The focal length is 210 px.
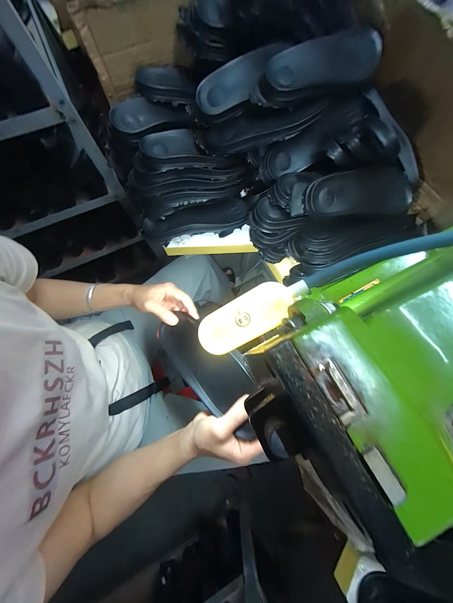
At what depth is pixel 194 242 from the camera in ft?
1.585

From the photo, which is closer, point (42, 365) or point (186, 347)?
point (42, 365)

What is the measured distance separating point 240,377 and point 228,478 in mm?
1075

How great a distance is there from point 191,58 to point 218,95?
128 mm

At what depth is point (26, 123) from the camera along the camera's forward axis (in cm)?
47.5

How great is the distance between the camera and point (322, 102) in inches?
14.51

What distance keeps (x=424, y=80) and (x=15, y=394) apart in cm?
76.2

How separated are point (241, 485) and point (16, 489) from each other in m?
1.067

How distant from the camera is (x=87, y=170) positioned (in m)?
0.673

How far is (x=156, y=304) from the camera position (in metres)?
0.359

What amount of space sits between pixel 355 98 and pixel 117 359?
70.5 centimetres

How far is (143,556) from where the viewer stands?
85.5 centimetres

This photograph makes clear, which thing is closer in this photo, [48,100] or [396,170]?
[396,170]

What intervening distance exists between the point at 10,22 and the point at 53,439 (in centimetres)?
65.8

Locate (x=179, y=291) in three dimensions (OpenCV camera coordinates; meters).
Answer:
(-0.083, -0.018, 0.369)

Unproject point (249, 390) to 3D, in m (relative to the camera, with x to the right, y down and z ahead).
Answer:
(0.030, 0.116, 0.268)

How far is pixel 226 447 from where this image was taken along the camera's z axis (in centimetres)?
25.8

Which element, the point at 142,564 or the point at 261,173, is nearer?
the point at 261,173

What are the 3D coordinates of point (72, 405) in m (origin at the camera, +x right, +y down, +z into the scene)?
(-0.193, 0.131, 0.259)

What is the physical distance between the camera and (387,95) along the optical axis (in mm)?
420

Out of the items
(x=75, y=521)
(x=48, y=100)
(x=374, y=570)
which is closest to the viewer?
(x=75, y=521)

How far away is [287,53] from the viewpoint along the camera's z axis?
0.350 m

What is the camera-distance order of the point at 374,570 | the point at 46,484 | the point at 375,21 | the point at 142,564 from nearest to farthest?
the point at 46,484 < the point at 374,570 < the point at 375,21 < the point at 142,564
